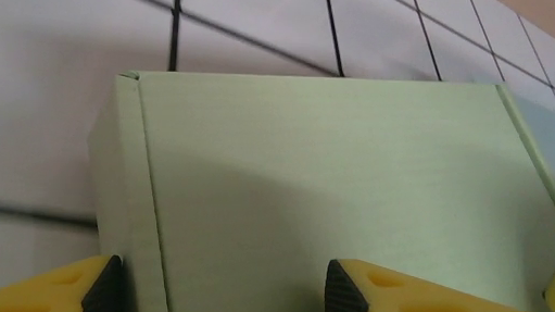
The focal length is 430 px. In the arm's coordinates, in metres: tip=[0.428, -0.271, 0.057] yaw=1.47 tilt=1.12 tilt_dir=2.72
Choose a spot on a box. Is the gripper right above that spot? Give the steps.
Box: pixel (238, 182)
Spot straight below the gripper: (227, 278)
Error right in the image ≈ 0.000 m
Error up in the image ≈ 0.021 m
Image right, in the arm's axes = (cos(yaw), sin(yaw)) = (cos(1.47), sin(1.47)) = (0.101, 0.995)
Image up, in the arm's axes = (-sin(yaw), cos(yaw)) = (-0.995, 0.101)
Move = error right × image right + error up × image up = 0.000 × (0.101, 0.995) + 0.021 × (-0.995, 0.101) = (-0.021, 0.002) m
Target = tip + move = (0.428, -0.271) + (-0.021, 0.002) = (0.407, -0.269) m
Length of the move = √((-0.021)² + 0.002²) = 0.021 m
Lined up (within 0.02 m)? 0.021 ≥ 0.02, so no
